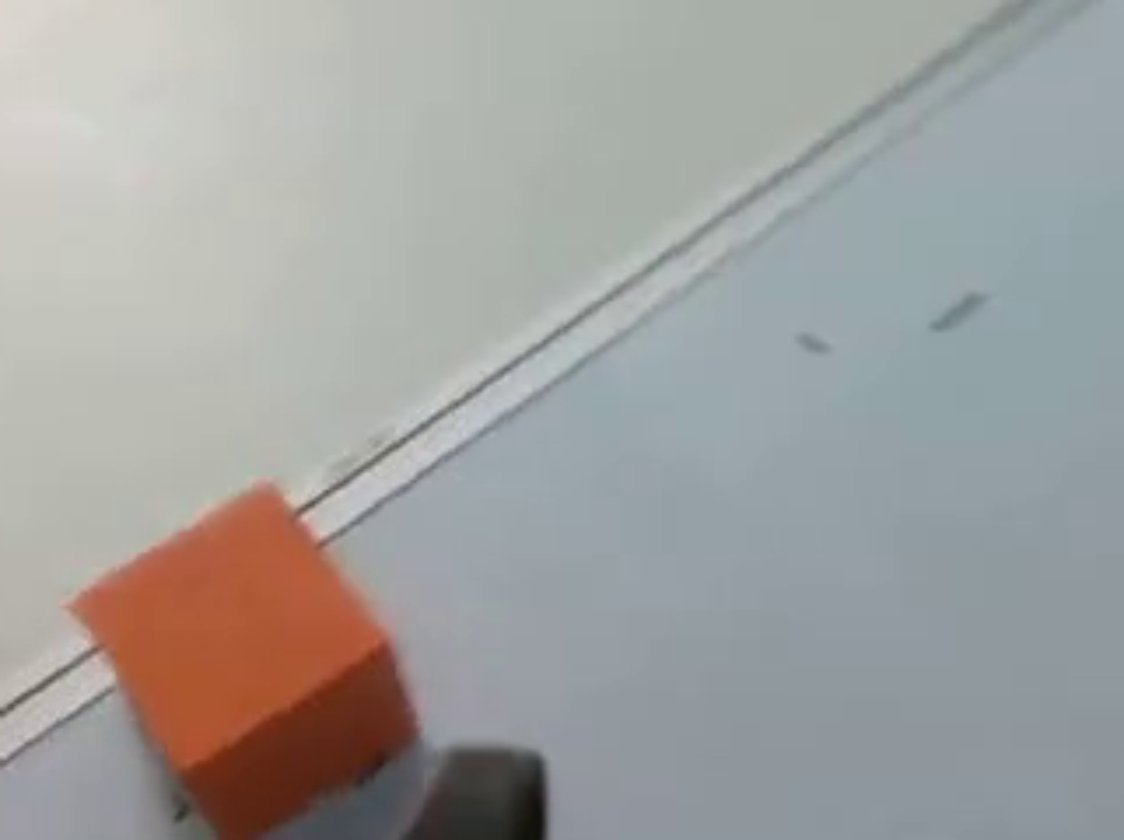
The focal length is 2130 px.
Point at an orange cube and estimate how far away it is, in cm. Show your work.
Pixel: (257, 673)
Edges: (177, 536), (332, 791)
Apparent span = √((332 − 177)² + (791 − 536)²) = 298 px
True span ≈ 6.7 cm
Distance = focal length × true span ÷ apparent span = 2130 × 6.7 ÷ 298 = 47.9 cm
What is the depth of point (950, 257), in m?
0.56
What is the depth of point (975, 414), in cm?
53.1
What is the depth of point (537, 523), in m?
0.52
